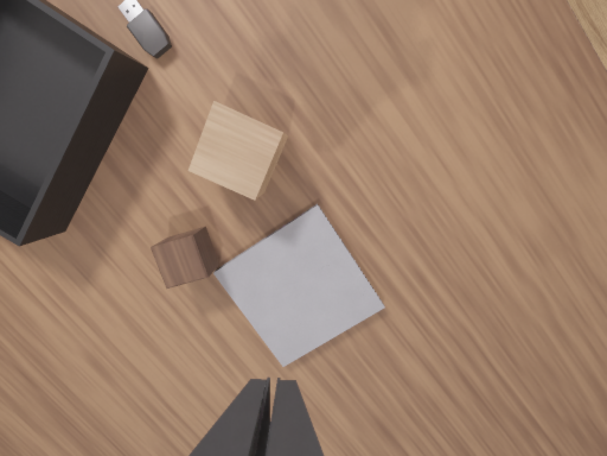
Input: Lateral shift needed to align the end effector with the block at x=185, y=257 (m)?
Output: 0.070m to the left
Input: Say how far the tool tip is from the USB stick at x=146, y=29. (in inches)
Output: about 8.8in
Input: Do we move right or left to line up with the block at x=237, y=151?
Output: left
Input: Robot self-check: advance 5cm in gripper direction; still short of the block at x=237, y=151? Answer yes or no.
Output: yes
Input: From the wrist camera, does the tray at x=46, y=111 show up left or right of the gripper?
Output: left
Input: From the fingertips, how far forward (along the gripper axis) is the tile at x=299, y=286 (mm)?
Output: about 145mm
